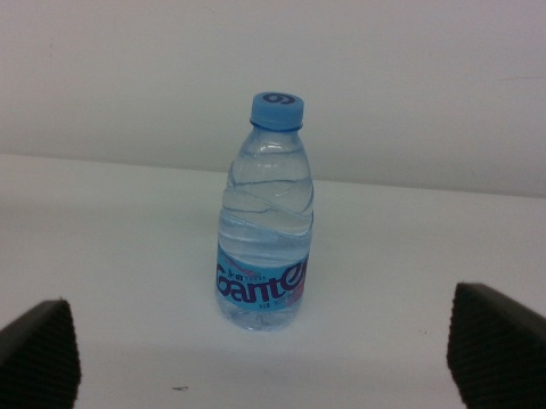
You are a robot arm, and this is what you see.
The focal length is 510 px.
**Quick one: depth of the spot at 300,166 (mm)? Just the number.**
327

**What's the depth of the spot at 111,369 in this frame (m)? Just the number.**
0.331

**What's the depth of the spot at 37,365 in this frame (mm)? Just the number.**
102

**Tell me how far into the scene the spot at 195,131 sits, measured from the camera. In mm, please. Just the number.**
619

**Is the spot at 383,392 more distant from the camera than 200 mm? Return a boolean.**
true

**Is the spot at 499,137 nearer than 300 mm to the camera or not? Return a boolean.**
false

